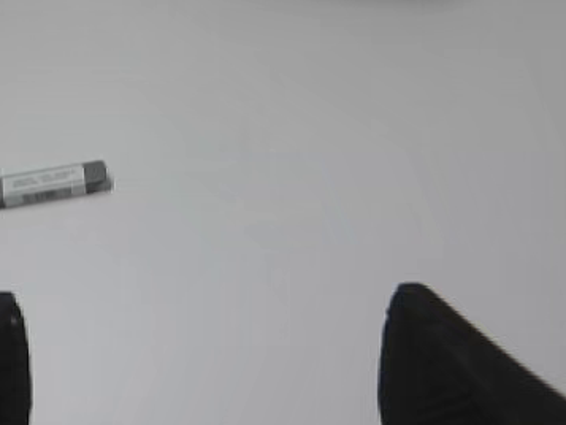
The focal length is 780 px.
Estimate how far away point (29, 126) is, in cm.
44.6
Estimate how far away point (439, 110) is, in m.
0.462
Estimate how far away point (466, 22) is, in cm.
51.1
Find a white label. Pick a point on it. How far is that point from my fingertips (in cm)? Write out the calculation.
Where the fingertips would meet: pixel (209, 352), depth ≈ 12.1 cm
White label: pixel (61, 183), depth ≈ 40.8 cm
Ahead = object depth − fingertip depth = 40.8 − 12.1 = 28.7 cm
Right of the fingertips ≈ -8.1 cm
Down from the fingertips ≈ -2.9 cm
Distance = √(ahead² + right² + down²) = √(28.7² + (-8.1)² + (-2.9)²) = 30.0 cm
